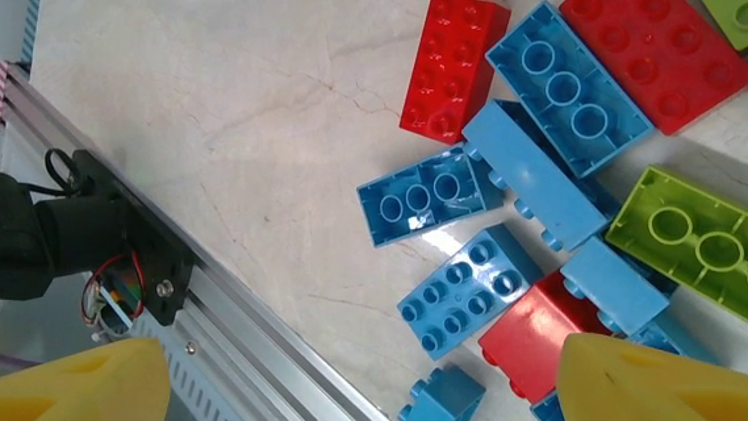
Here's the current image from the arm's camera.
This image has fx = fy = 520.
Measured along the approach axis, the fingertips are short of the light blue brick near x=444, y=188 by 0.139 m.
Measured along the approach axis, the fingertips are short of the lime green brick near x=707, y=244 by 0.076 m.
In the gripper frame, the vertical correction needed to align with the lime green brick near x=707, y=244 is 0.027 m down.
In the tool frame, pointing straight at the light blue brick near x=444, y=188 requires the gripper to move down.
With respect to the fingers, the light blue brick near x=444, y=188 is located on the right.
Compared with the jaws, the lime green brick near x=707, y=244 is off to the right.
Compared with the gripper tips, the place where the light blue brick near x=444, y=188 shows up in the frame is higher.
